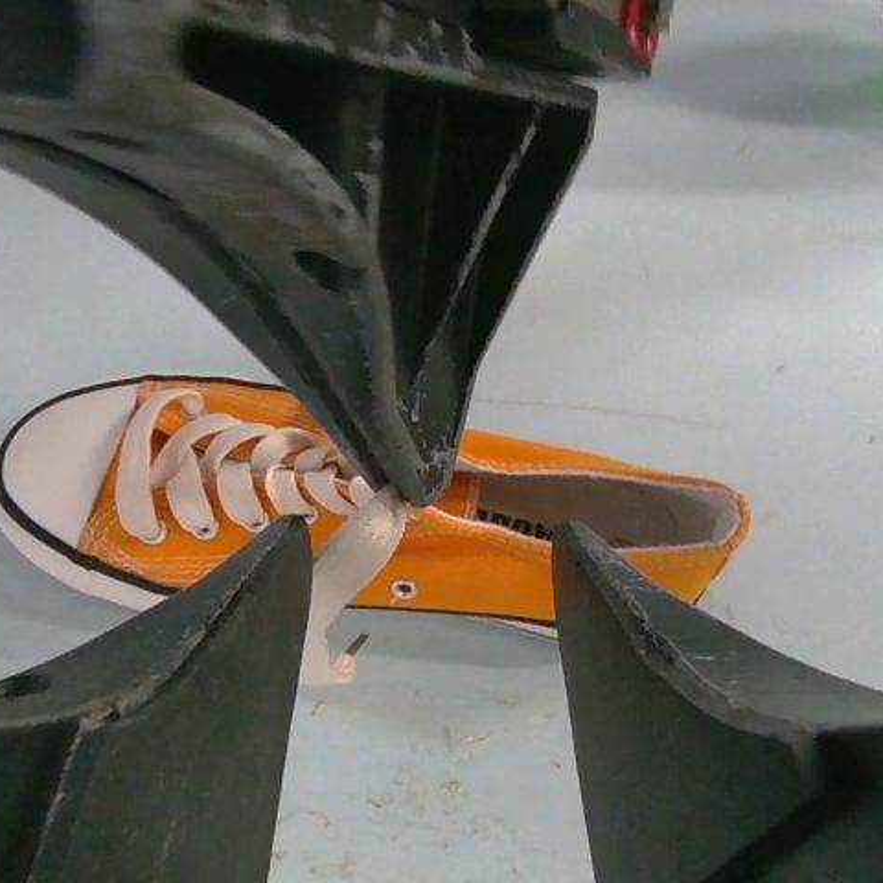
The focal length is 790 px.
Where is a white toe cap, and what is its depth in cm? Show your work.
Pixel: (54, 455)
Edge pixels: (25, 529), (83, 390)
Size in pixels = sqrt((83 - 25)^2 + (529 - 390)^2) = 151 px
Real size: about 5.2 cm
Depth = focal length * real size / size in pixels = 790 * 5.2 / 151 = 27.2 cm
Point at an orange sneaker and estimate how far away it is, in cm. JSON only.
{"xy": [151, 468], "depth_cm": 25.4}
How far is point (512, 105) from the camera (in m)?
0.111
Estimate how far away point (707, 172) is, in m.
0.368
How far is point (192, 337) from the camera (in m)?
0.331
